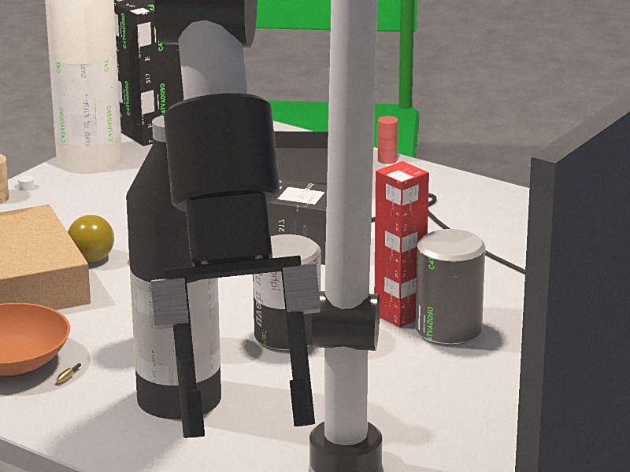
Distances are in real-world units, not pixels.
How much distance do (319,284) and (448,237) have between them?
15.1 cm

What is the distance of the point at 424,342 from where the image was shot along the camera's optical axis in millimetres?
2023

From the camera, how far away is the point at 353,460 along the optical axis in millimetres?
1761

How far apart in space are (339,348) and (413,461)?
0.526 feet

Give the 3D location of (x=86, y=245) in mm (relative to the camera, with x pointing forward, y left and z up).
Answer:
(2171, 270, -11)

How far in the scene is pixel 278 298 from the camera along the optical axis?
197.5 centimetres

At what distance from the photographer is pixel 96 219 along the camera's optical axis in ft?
7.163

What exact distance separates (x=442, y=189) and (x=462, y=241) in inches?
15.46

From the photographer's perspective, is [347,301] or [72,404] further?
[72,404]

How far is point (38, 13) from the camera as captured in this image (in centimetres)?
581.9

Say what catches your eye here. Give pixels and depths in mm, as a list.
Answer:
- ball (92, 237): 2170 mm
- box (144, 70): 2477 mm

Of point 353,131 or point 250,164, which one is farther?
point 353,131

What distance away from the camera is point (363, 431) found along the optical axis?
1774 mm

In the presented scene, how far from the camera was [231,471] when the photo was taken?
1.793 meters

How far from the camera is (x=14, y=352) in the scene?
200.0 cm

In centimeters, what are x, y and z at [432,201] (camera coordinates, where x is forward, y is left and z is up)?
(234.4, -15.0, 4.4)

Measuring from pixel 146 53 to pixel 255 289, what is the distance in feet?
1.927

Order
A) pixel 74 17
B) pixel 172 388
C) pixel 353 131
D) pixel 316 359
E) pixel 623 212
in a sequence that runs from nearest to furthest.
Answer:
pixel 623 212, pixel 353 131, pixel 172 388, pixel 316 359, pixel 74 17
